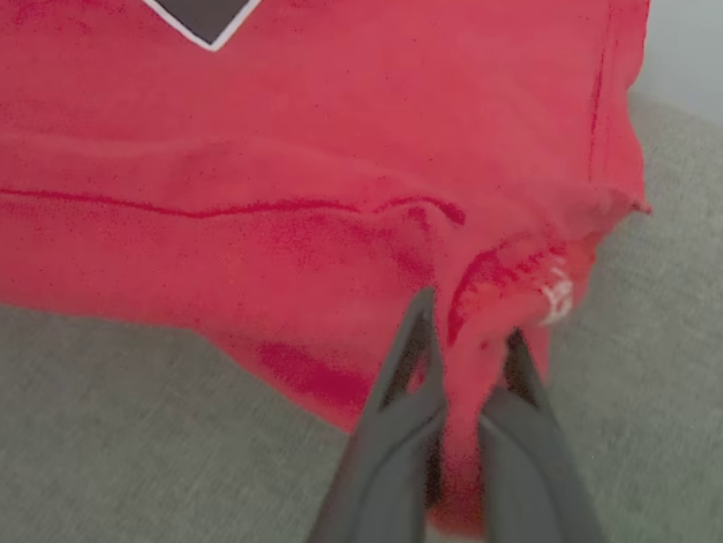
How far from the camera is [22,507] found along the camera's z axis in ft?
0.635

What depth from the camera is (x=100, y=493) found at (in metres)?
0.192

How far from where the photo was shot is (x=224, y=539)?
18.4 cm

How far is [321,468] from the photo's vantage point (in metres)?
0.189

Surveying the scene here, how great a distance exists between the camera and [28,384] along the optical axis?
20.8 centimetres

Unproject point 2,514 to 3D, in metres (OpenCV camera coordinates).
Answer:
(-0.093, 0.063, 0.193)

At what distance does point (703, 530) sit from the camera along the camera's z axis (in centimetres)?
17.5

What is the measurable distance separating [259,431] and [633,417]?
105mm

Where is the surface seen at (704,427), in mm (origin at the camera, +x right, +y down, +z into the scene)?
(98, 45, 187)

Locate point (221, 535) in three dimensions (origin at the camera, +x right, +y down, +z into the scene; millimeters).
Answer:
(-35, 67, 185)

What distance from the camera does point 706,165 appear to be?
0.235 meters

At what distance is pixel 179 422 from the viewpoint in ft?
0.652

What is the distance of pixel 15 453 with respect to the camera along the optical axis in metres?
0.200
